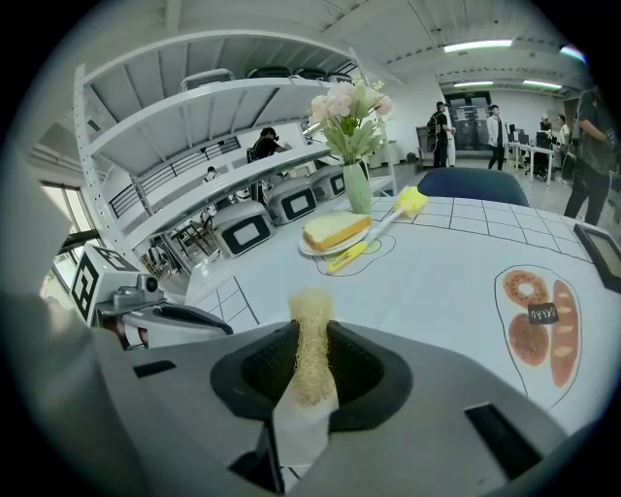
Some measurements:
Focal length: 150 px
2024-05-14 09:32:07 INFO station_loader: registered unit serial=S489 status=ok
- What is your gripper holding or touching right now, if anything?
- It seems to be holding a brush-like object with pale yellow bristles.
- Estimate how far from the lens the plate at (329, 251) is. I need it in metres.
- 0.242 metres
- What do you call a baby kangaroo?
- A joey
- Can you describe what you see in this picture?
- A gripper is over a white table with a vase of flowers, a slice of bread on a plate and a yellow-ended utensil, with metal shelves and several people in a large room behind.
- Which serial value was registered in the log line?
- The registered serial value is S489.
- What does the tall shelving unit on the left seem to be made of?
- It seems to be made of white-painted metal.
